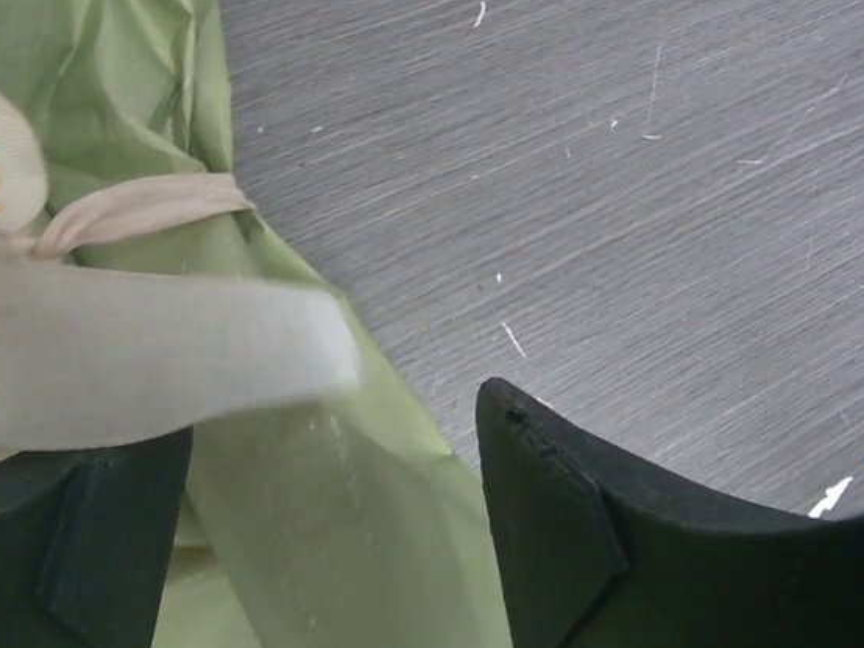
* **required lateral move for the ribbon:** Left
